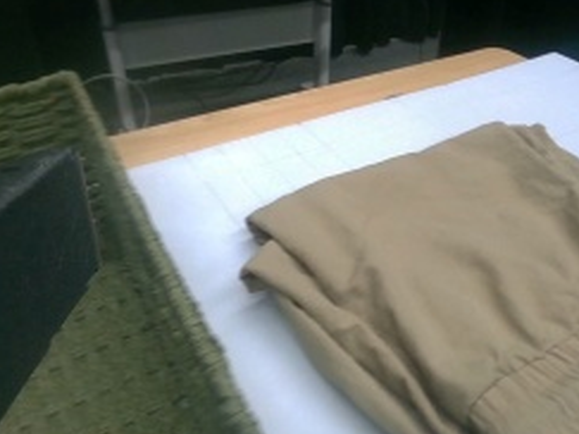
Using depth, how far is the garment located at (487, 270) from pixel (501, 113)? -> 25.8 cm
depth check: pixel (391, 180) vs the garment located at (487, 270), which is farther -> Pixel (391, 180)
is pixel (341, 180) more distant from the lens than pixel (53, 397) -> Yes
